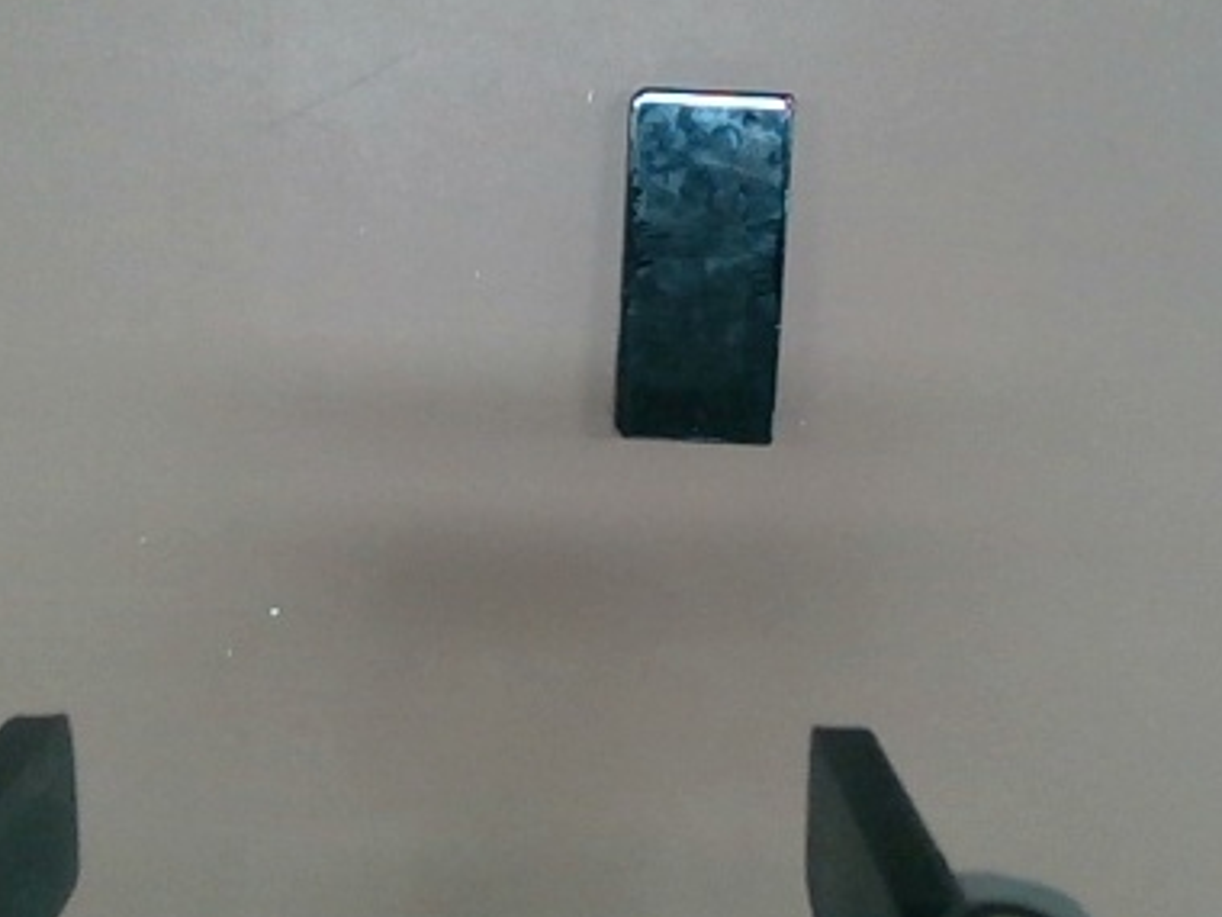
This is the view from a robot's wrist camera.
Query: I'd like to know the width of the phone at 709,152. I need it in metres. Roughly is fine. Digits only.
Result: 0.07
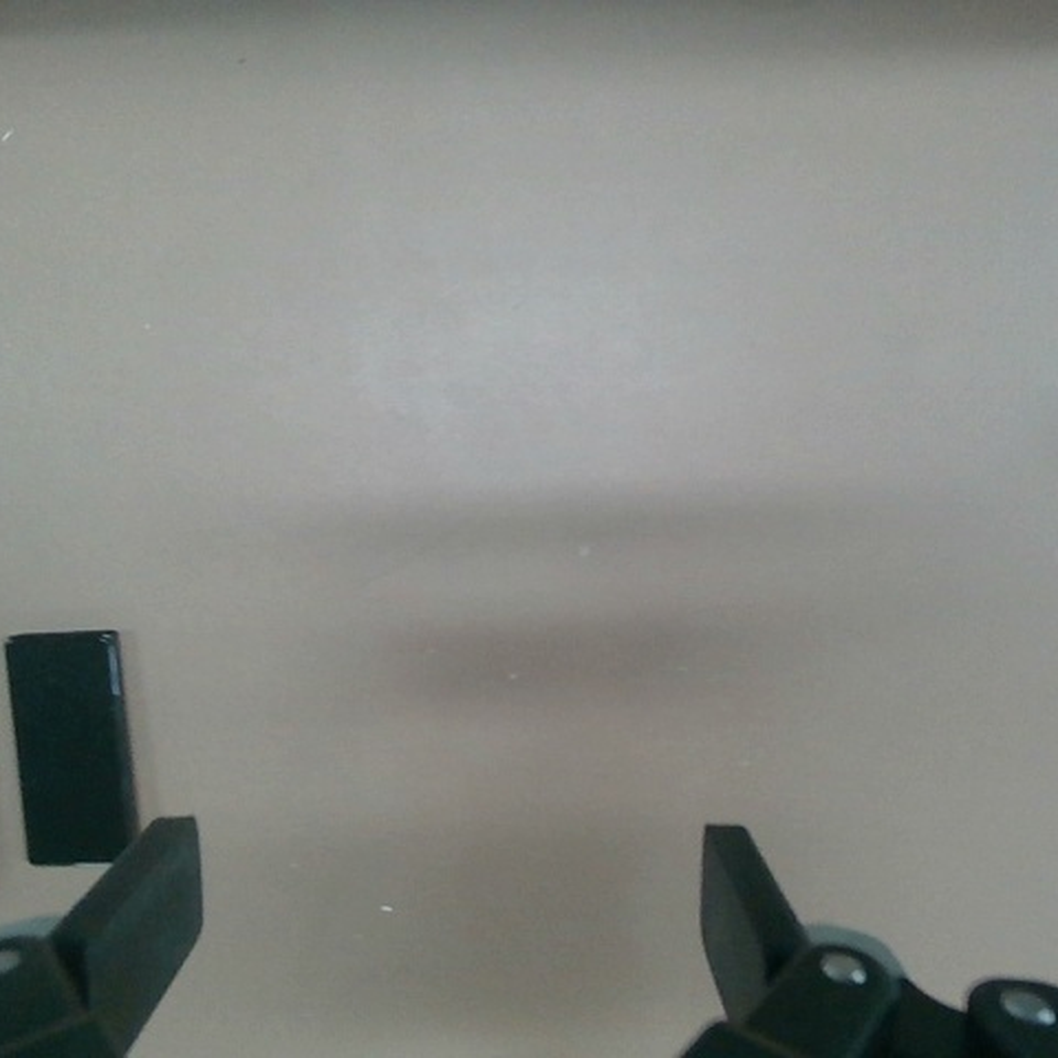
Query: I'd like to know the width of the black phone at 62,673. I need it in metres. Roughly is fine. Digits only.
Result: 0.07
